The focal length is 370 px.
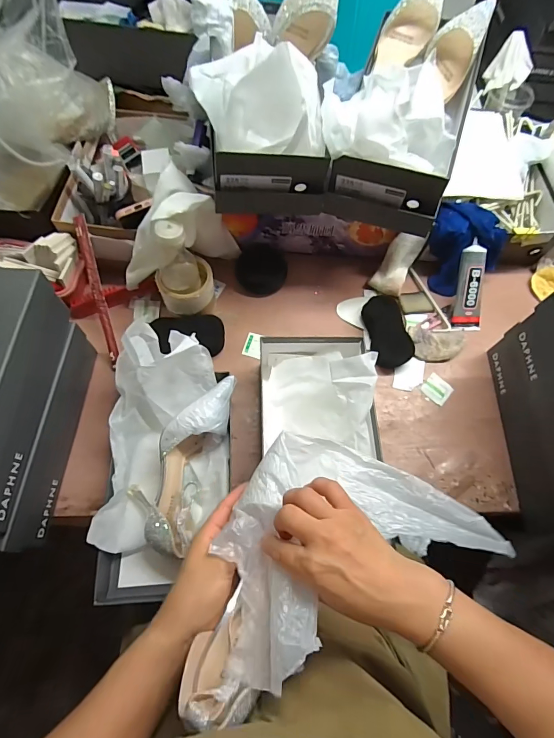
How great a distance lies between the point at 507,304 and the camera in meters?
0.69

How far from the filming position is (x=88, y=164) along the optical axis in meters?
0.68

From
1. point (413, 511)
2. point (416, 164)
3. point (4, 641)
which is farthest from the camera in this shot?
point (4, 641)

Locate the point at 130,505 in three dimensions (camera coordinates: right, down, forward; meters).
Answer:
(-0.203, 0.189, 0.514)

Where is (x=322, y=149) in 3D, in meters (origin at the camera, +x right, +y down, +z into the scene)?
(0.062, -0.294, 0.496)

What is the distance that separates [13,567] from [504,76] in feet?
6.08

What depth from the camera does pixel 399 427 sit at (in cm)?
59.1

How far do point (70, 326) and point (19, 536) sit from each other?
275mm

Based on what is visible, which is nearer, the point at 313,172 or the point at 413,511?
the point at 413,511

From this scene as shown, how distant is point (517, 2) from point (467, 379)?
0.88 m

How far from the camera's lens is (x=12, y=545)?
16.98 inches

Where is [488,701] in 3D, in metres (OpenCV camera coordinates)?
(0.153, 0.241, 0.268)

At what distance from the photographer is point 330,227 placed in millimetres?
648

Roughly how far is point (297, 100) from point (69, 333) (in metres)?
0.42

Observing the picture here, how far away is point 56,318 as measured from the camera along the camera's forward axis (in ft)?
1.63

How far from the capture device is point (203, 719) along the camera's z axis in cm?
24.7

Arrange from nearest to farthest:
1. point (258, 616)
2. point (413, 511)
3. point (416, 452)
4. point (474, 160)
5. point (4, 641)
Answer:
point (258, 616)
point (413, 511)
point (416, 452)
point (474, 160)
point (4, 641)

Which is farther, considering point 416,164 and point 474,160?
point 474,160

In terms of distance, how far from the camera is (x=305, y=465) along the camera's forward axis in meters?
0.42

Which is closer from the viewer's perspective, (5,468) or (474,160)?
(5,468)

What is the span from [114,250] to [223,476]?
0.41 m

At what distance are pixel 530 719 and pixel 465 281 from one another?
0.57 metres

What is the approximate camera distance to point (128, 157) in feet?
2.35
